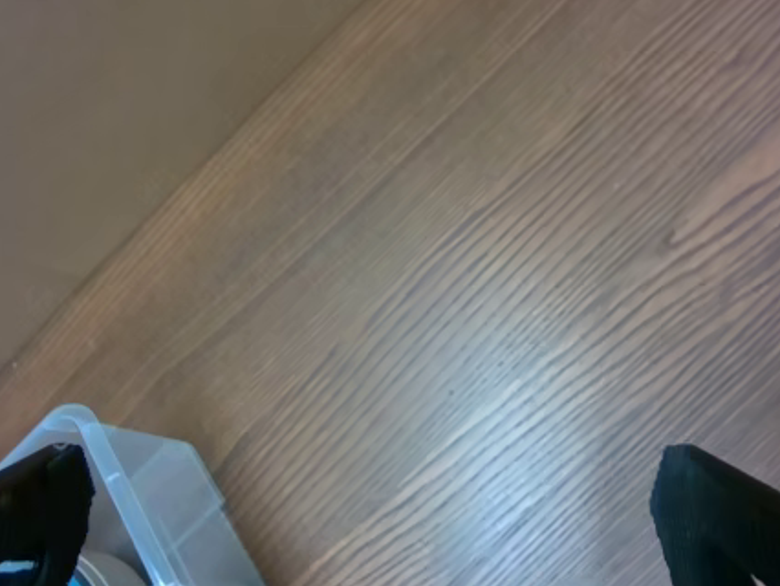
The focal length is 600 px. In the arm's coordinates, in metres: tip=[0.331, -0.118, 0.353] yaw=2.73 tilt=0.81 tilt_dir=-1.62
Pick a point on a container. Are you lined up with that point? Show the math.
Container: pixel (158, 522)
Where the gripper would land, going straight down: (544, 459)
Gap right in the image ≈ -0.239 m
Gap up in the image ≈ -0.041 m
Image right, in the arm's axes = (cos(yaw), sin(yaw)) = (cos(2.73), sin(2.73)) = (-0.916, 0.400)
Image up, in the arm's axes = (-sin(yaw), cos(yaw)) = (-0.400, -0.916)
Move = gap right × image right + gap up × image up = -0.239 × (-0.916, 0.400) + (-0.041) × (-0.400, -0.916) = (0.235, -0.058) m
Target = tip + move = (0.331, -0.118) + (0.235, -0.058) = (0.566, -0.176) m
Distance to move = √(0.235² + (-0.058)²) = 0.242 m
Lined up (within 0.02 m)? 0.242 ≥ 0.02, so no
